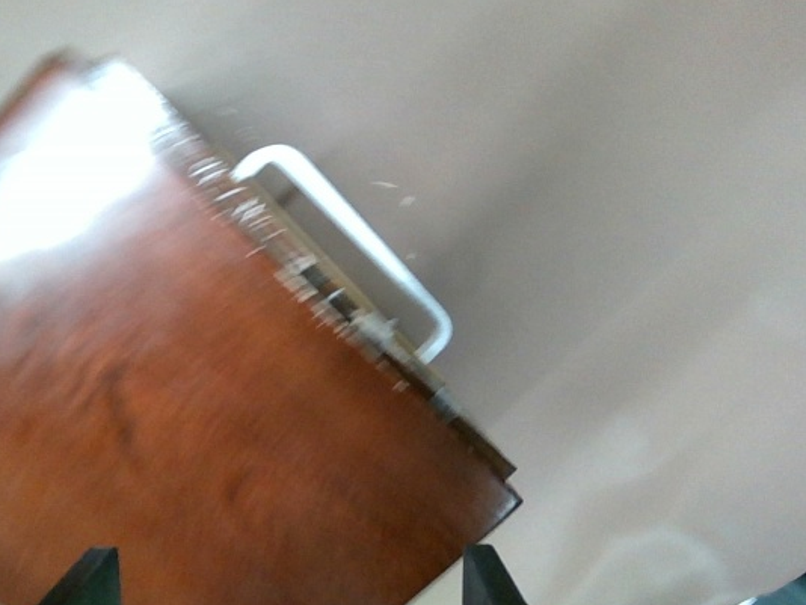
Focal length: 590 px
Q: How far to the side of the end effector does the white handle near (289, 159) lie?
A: Left 2.4 cm.
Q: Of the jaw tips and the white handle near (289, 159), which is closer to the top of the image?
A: The white handle near (289, 159).
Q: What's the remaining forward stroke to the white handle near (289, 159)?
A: Approx. 33.5 cm.
